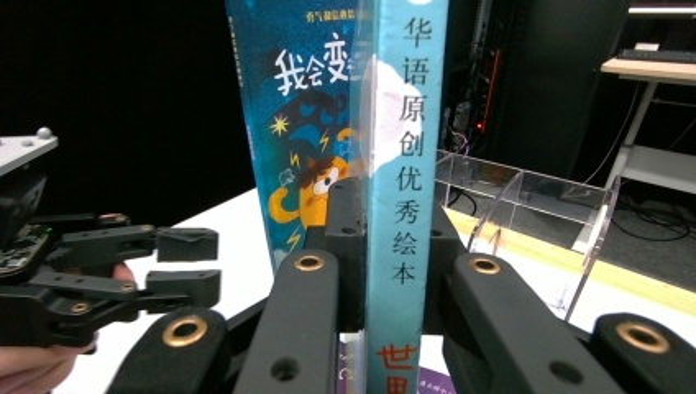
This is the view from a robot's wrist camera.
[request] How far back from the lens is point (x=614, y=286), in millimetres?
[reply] 398 mm.
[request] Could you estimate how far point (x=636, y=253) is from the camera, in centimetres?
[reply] 151.6 cm.
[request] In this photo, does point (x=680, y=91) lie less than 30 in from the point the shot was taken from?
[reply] No.
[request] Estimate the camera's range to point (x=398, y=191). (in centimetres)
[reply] 6.7 cm.
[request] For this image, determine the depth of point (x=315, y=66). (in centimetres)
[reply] 29.1 cm.
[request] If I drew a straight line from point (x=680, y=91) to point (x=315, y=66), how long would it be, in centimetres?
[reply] 179.2 cm.
